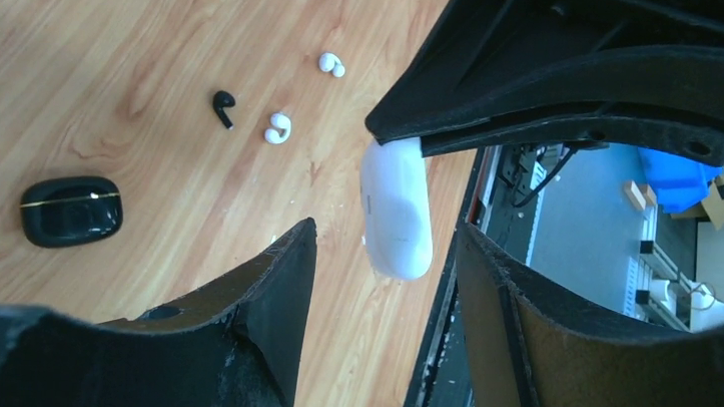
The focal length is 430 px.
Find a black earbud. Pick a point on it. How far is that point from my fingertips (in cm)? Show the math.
Where the fingertips would meet: pixel (385, 228), depth ≈ 14.9 cm
Black earbud: pixel (223, 100), depth ≈ 35.7 cm
Forward = object depth - fingertip depth = 35.7 - 14.9 = 20.8 cm
Right of the fingertips ≈ -13.5 cm
Down from the fingertips ≈ -8.1 cm
Total distance = √(forward² + right² + down²) = √(20.8² + (-13.5)² + (-8.1)²) = 26.1 cm
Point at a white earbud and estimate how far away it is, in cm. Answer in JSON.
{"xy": [276, 137], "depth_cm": 38.7}
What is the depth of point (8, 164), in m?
0.271
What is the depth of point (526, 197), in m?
0.631
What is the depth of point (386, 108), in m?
0.169
